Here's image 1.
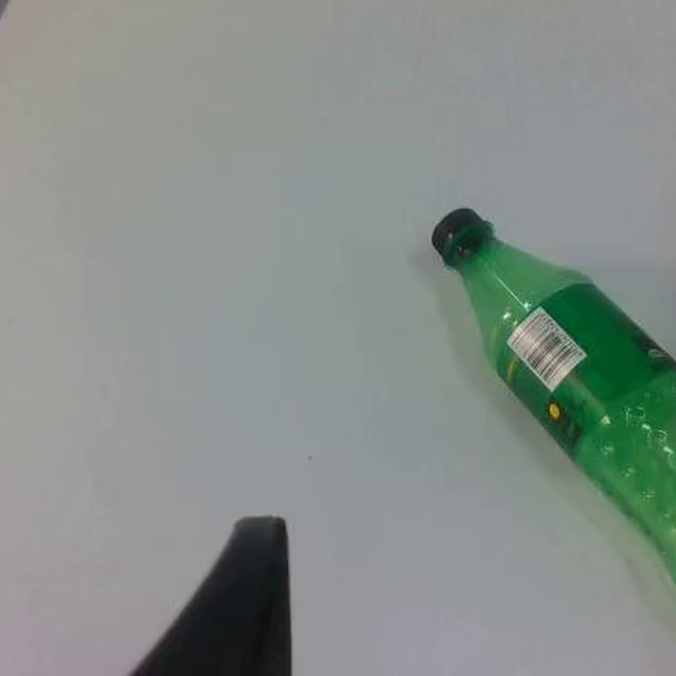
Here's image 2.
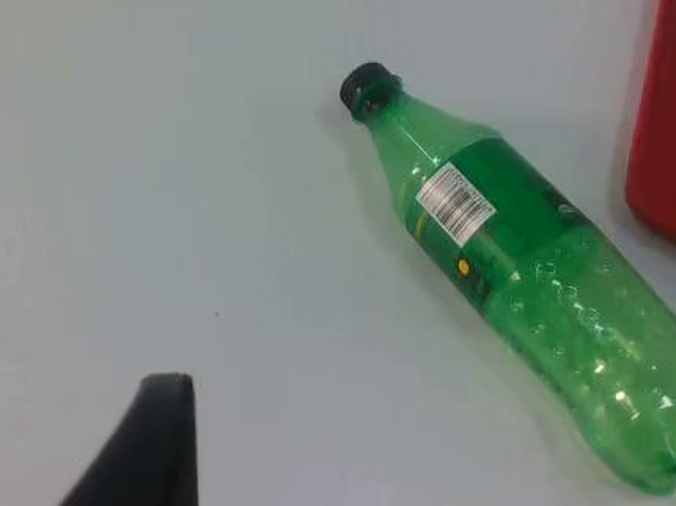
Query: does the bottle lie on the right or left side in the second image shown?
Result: right
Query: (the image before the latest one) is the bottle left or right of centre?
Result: right
